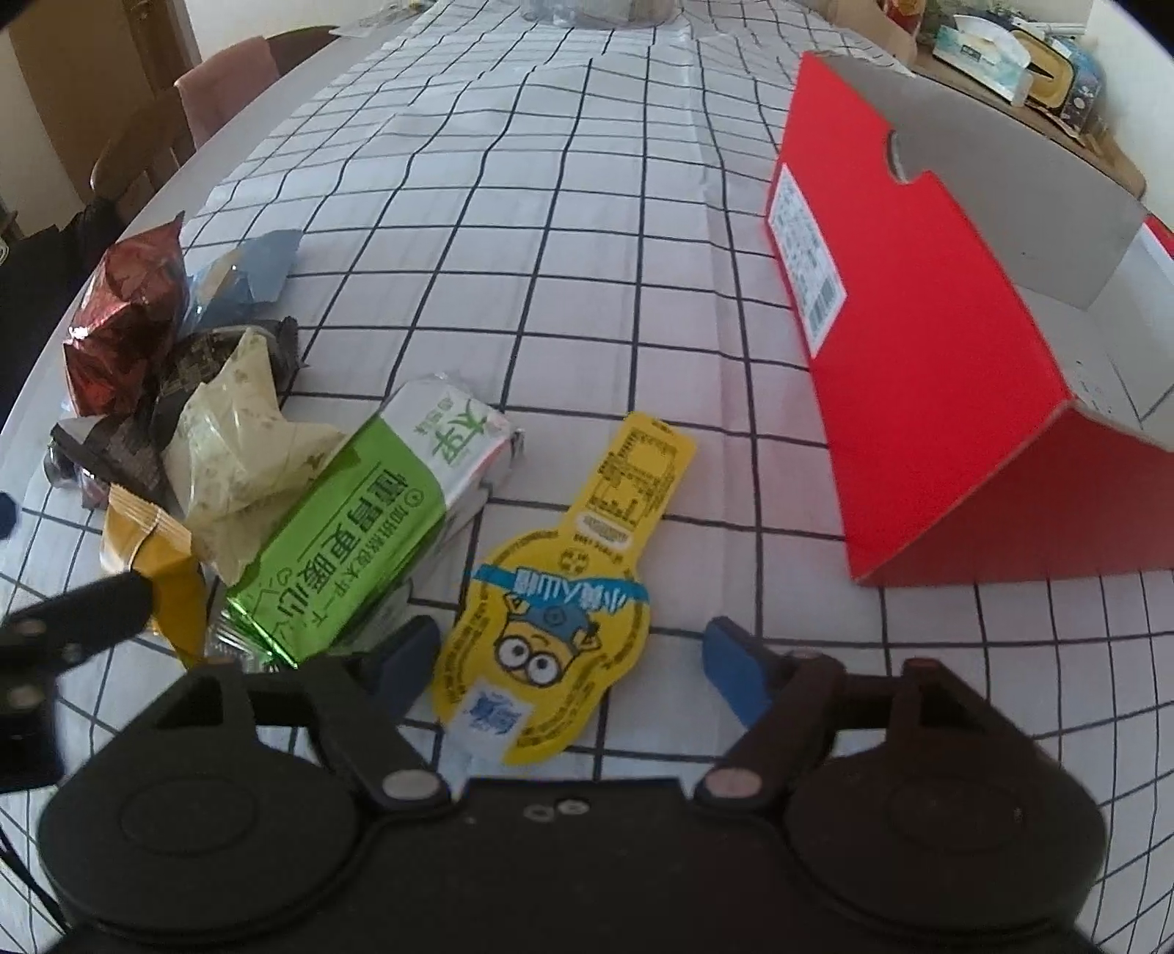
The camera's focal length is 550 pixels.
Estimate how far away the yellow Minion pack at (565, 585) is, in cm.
16.0
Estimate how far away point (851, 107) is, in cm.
14.3
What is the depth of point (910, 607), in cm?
16.7
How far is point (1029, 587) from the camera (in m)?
0.169
